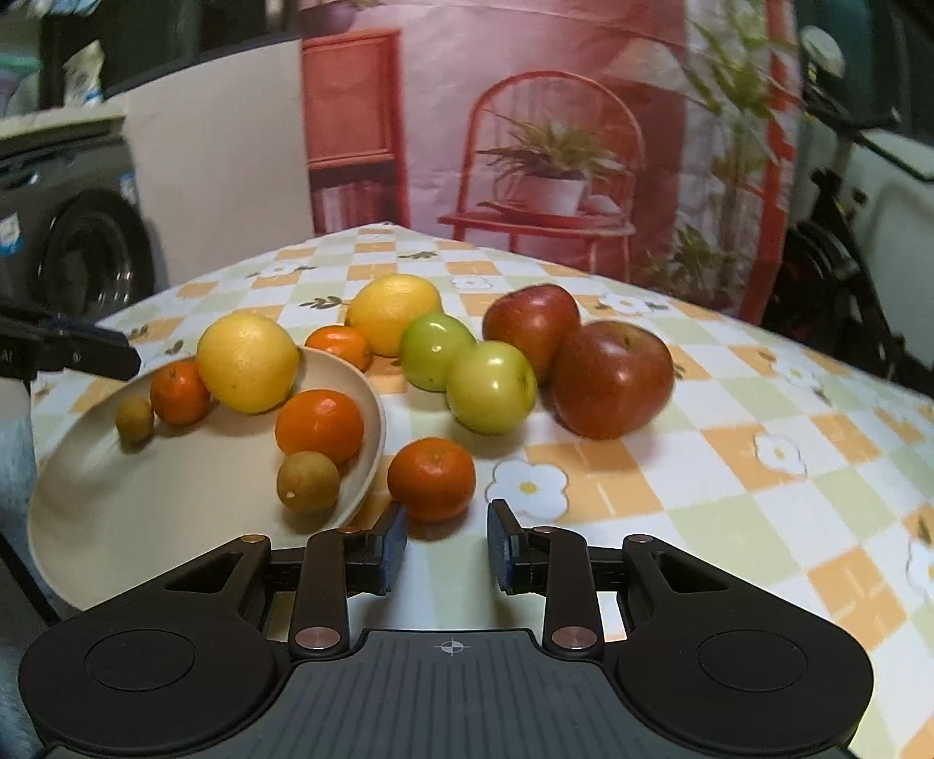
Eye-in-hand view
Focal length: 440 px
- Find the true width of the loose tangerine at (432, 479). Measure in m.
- ~0.033 m
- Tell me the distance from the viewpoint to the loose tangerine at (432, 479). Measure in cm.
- ~14.9 cm
